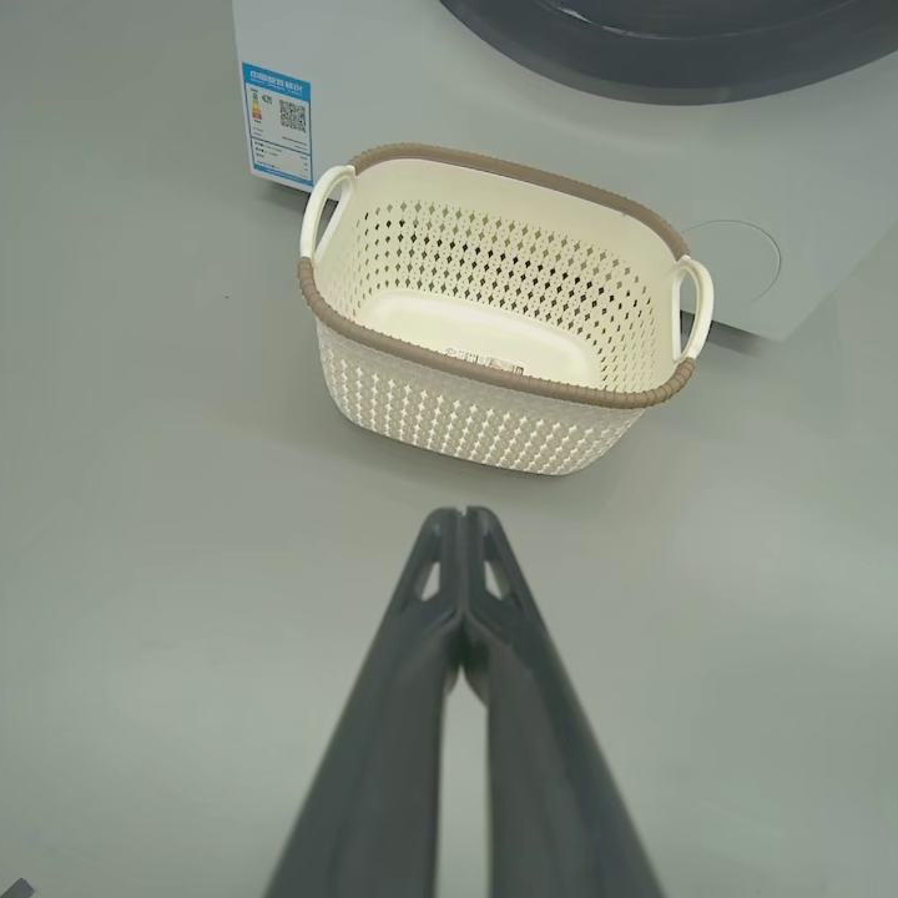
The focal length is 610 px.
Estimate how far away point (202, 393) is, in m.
0.507
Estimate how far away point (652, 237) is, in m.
0.495
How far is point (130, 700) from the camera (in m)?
0.379
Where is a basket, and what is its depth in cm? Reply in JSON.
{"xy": [492, 276], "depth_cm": 57.3}
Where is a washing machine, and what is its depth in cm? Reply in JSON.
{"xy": [768, 116], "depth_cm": 44.5}
